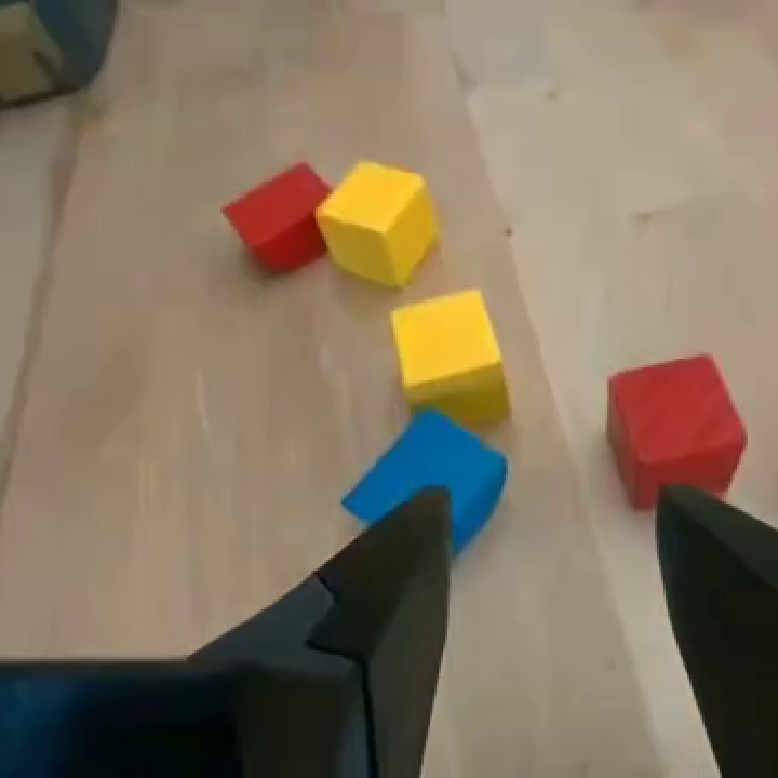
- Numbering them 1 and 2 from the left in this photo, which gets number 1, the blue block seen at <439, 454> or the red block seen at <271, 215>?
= the red block
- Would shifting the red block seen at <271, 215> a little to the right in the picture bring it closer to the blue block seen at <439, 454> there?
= yes
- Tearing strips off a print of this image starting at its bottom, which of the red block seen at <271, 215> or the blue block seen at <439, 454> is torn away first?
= the blue block
